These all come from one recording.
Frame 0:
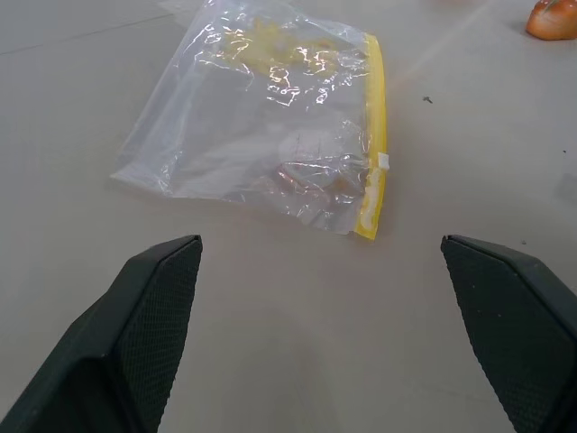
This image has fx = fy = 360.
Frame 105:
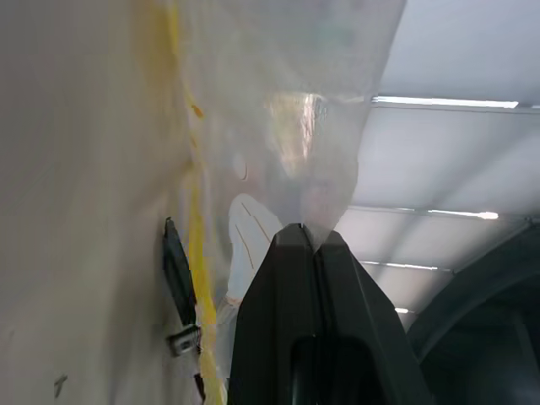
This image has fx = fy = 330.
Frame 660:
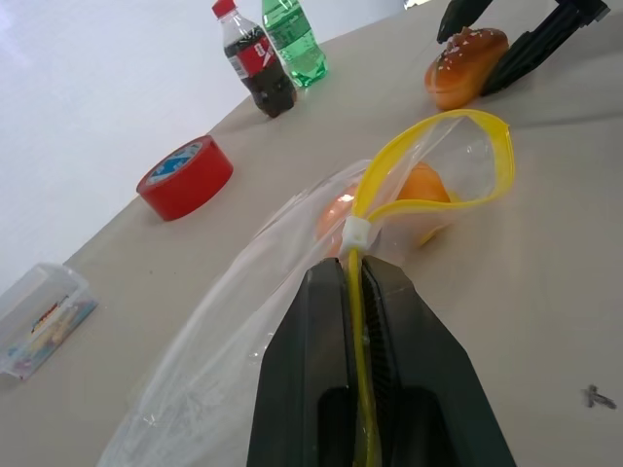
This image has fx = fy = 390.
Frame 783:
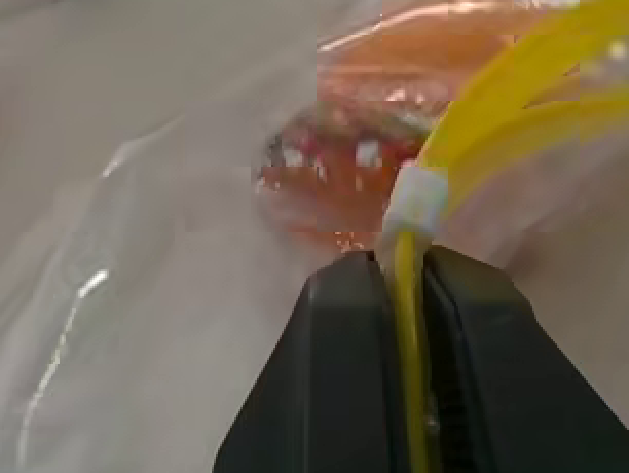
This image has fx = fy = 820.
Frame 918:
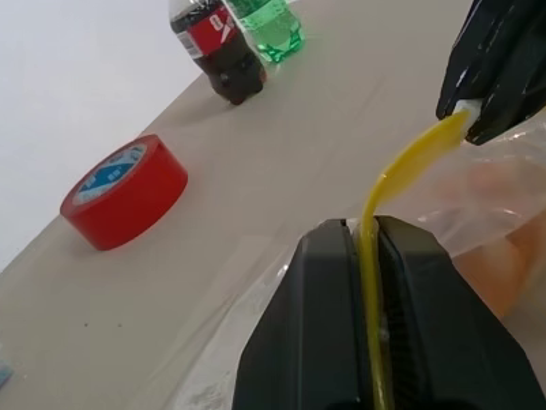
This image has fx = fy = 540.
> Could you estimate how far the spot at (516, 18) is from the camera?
It's roughly 0.118 meters from the lens.
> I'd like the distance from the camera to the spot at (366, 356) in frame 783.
About 0.072 meters.
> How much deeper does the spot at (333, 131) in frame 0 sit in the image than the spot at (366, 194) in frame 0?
My estimate is 0.030 meters.
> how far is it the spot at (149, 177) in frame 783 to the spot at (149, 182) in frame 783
~0.003 meters
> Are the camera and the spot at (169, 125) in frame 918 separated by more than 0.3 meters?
yes
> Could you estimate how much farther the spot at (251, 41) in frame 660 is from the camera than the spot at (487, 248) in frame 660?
0.291 meters.
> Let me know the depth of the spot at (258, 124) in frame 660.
The camera is 0.554 meters from the spot at (258, 124) in frame 660.
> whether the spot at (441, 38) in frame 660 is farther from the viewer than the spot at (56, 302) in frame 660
no
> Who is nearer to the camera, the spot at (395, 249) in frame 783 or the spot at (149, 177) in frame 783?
Looks like the spot at (395, 249) in frame 783.
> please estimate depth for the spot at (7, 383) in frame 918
0.384 meters.
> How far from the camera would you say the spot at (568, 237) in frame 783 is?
0.180 meters, roughly.
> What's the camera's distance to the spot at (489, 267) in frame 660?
The camera is 0.173 meters from the spot at (489, 267) in frame 660.
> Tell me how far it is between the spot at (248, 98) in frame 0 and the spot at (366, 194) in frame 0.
Roughly 0.099 meters.
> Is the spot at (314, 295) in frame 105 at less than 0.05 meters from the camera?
no
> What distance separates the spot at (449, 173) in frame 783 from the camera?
That's 0.113 meters.
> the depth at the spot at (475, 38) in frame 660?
Approximately 0.282 meters.
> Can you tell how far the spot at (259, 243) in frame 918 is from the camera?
About 0.336 meters from the camera.
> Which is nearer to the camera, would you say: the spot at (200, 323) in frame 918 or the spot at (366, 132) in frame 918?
It's the spot at (200, 323) in frame 918.
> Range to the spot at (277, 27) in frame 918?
The camera is 0.581 meters from the spot at (277, 27) in frame 918.
